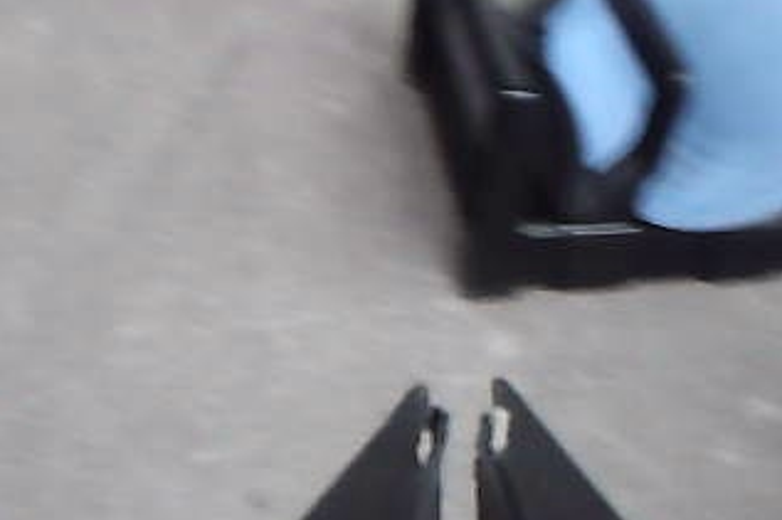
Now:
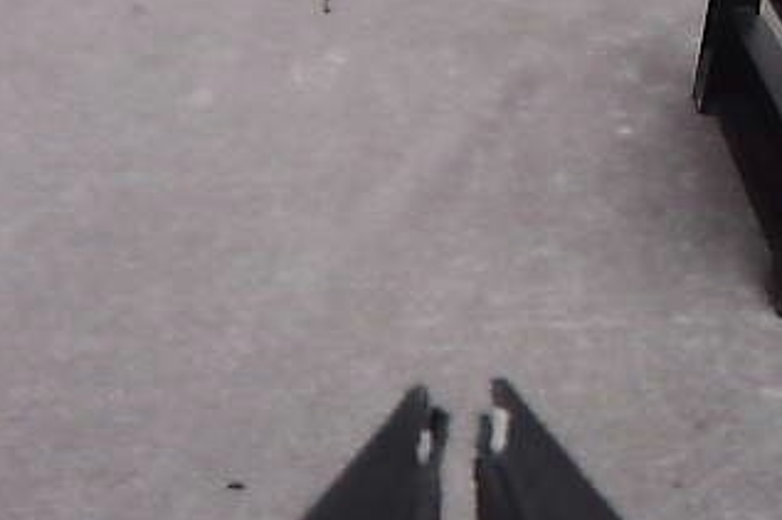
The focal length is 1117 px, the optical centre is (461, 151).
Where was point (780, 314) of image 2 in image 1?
[467, 297]
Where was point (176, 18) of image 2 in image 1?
out of view
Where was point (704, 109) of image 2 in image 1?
[408, 82]
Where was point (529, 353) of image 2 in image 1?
[236, 357]
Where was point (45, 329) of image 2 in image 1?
out of view
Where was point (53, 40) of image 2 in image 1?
out of view
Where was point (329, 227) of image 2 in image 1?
[35, 229]
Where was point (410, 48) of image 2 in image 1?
[119, 13]
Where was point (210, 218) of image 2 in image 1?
out of view
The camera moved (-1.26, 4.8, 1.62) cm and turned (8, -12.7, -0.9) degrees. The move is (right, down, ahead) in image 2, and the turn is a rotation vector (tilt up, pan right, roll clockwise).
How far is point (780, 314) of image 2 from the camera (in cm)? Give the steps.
In image 1: (467, 297)
Lens distortion: small
With the camera's turn undone = (467, 297) rotated by (-8, 12.7, 0.9) degrees = (720, 469)
Disparity in y = 469 - 314 = 155 px
Pixels from centre = 469 - 151 = 318 px
Depth = (focal length * move down - pixels from centre * move ahead) / disparity = (1117 * 4.8 - 318 * 1.62) / 155 = (5361.6 - 515.16) / 155 = 4846.44 / 155 = 31.3 cm
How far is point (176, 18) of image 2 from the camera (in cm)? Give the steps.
In image 1: out of view, so can't triangulate
Estimated depth ≈ 45.5 cm
